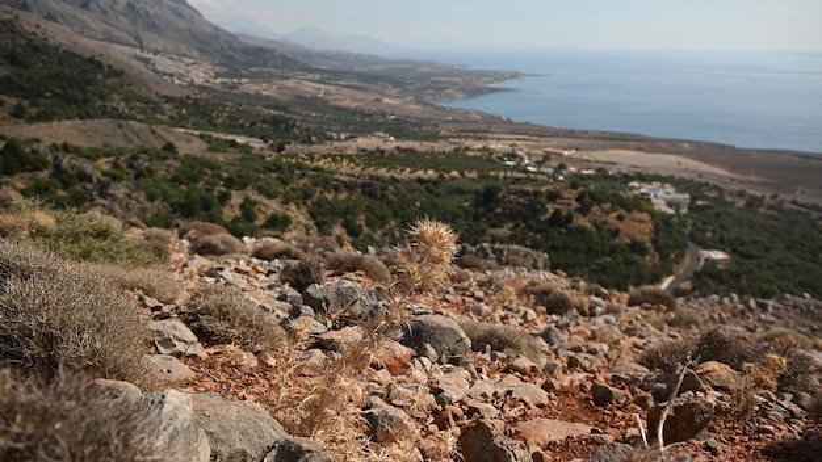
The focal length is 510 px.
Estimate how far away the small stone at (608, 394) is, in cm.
490.2
